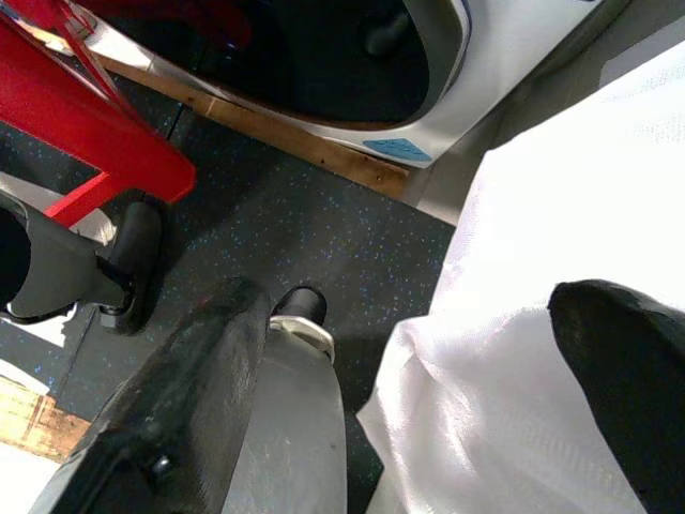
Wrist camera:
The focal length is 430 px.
The camera sees the surface at [234, 129] at a depth of 70.6 cm.
The z-distance from the camera to the surface at [97, 84] is 49.5 cm.
Between the surface at [25, 59] and the surface at [657, 310], the one lying at greater depth is the surface at [25, 59].
The nearer to the camera, of the surface at [179, 96] and the surface at [116, 242], is the surface at [116, 242].
